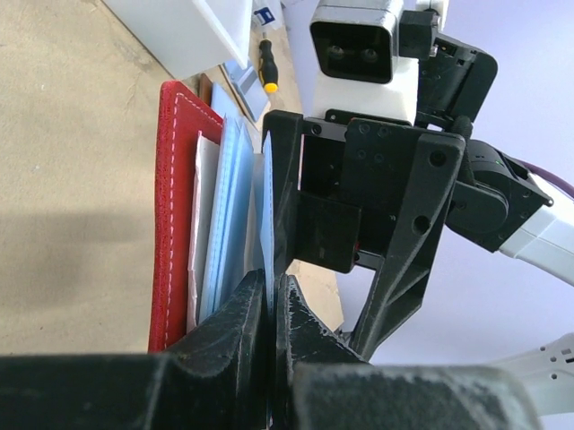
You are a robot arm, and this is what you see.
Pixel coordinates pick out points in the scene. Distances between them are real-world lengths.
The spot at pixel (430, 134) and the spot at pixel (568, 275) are 0.224m apart.
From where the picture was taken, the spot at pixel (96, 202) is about 0.277m away.
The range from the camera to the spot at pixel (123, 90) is 0.325m.
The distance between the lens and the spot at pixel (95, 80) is 0.300m.
